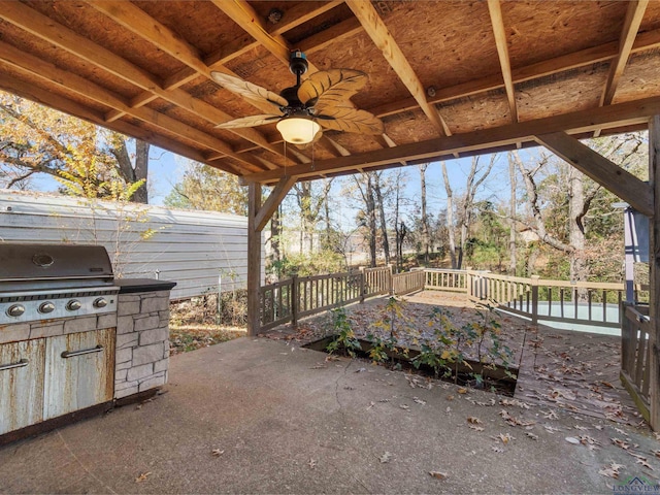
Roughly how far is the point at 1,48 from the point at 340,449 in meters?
3.90

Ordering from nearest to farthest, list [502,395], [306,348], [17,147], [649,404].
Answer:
[649,404] < [502,395] < [306,348] < [17,147]

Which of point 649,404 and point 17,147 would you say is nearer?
point 649,404

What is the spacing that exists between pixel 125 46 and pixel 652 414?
5128 millimetres

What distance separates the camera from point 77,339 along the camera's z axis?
7.77ft

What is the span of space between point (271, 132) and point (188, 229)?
3.45 meters

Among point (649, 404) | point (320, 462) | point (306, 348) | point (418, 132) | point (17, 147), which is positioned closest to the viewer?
point (320, 462)

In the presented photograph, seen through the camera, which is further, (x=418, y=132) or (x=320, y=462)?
(x=418, y=132)

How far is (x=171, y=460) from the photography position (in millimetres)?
1977

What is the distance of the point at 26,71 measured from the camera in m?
2.52

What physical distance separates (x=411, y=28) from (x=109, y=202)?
18.3ft

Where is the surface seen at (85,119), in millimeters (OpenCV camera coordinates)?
(-2681, -1405, 3254)

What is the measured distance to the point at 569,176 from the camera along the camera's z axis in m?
9.79

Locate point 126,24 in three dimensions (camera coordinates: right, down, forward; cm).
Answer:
(-129, -142, 188)

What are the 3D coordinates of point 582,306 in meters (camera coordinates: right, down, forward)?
(5.41, 1.27, 6.38)

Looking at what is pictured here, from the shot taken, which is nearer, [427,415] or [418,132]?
[427,415]

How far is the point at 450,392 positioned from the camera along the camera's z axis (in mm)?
2986

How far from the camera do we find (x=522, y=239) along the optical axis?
1402 cm

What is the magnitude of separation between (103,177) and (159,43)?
6872 mm

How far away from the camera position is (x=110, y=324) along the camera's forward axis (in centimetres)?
255

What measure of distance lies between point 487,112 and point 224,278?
19.5 feet

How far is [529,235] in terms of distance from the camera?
14.0 m

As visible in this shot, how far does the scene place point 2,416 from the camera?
6.70 feet
